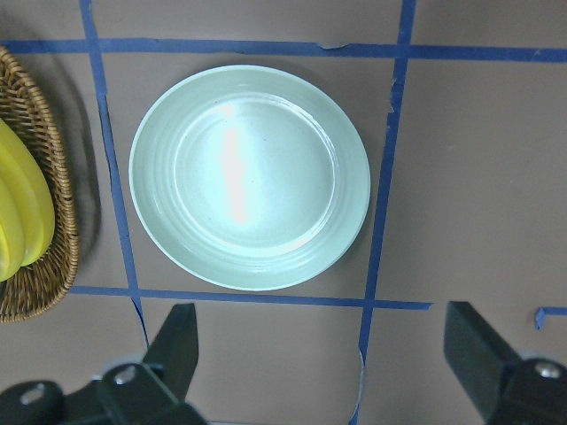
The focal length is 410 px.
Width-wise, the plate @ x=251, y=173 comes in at twenty centimetres.
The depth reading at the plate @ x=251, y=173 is thirty-five centimetres.
